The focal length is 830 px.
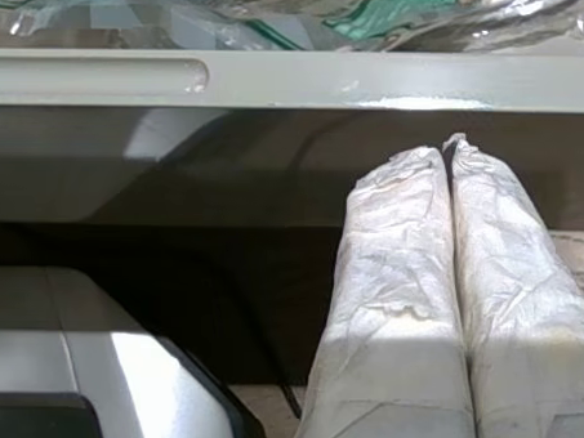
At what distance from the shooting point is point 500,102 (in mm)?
188

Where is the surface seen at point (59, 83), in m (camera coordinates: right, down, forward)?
(-0.053, -0.031, 0.200)

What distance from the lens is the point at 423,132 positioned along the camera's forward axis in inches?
8.13

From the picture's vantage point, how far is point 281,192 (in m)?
0.267

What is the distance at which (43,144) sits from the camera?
0.753 ft

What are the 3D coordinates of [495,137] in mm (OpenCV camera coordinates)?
(50, -20, 205)

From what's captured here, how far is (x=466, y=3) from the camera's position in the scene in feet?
0.895

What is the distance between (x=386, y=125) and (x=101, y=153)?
0.082 meters

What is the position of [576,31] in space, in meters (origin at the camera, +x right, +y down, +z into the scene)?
(0.112, -0.074, 0.323)

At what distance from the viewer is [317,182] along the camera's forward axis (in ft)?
0.827

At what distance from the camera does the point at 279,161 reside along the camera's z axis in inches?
9.22

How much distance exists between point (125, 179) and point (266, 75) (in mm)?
81

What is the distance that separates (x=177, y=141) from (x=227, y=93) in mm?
31

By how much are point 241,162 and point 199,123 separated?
3.4 cm

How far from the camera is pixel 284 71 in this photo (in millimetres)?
195

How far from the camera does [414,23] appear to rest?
0.271 metres
